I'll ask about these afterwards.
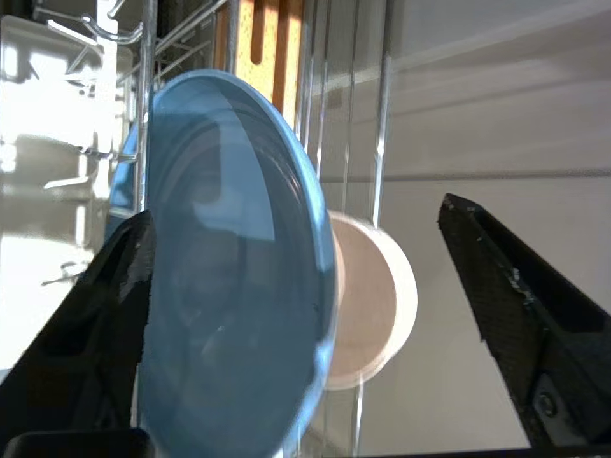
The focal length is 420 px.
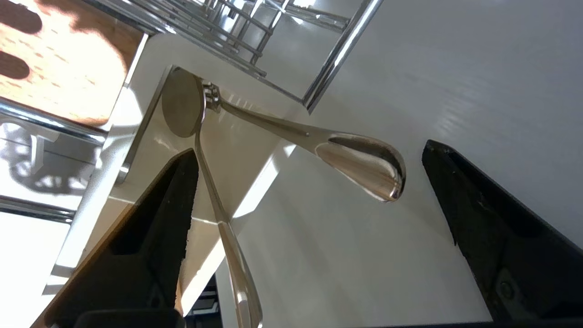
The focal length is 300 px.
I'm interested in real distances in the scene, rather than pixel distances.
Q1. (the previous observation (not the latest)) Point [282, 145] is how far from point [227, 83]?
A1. The direct distance between point [227, 83] and point [282, 145] works out to 4.5 cm.

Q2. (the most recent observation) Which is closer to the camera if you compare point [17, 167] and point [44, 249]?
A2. Point [17, 167] and point [44, 249] differ in depth, and the closer of them is point [17, 167].

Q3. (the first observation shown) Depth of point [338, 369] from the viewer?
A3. From where the picture was taken, point [338, 369] is about 27.3 cm away.

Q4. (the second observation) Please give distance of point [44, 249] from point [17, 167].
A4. Point [44, 249] and point [17, 167] sit about 24.4 cm from each other.

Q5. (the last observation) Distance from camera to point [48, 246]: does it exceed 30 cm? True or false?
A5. True

